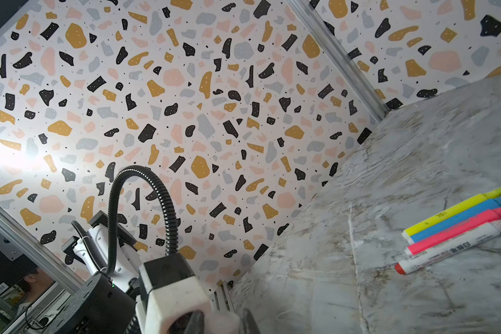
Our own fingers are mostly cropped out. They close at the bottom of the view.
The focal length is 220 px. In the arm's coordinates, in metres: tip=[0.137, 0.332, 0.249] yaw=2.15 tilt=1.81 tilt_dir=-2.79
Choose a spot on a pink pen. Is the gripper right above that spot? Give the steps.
Pink pen: at (453, 230)
Where the gripper would land: below the picture
Gap right in the picture ~ 0.205 m
Gap up in the picture ~ 0.182 m
Picture right, in the arm's axes = (cos(yaw), sin(yaw)) = (cos(2.15), sin(2.15)) = (-0.547, 0.837)
Picture up, in the arm's axes = (-sin(yaw), cos(yaw)) = (-0.837, -0.547)
Move = gap right * picture right + gap up * picture up = 0.205 * (-0.547, 0.837) + 0.182 * (-0.837, -0.547) = (-0.264, 0.072) m
New position = tip + move = (0.137, 0.332) + (-0.264, 0.072) = (-0.127, 0.404) m
Distance to move = sqrt((-0.264)**2 + 0.072**2) = 0.274 m
Lined up (within 0.02 m)? 0.274 >= 0.02, so no
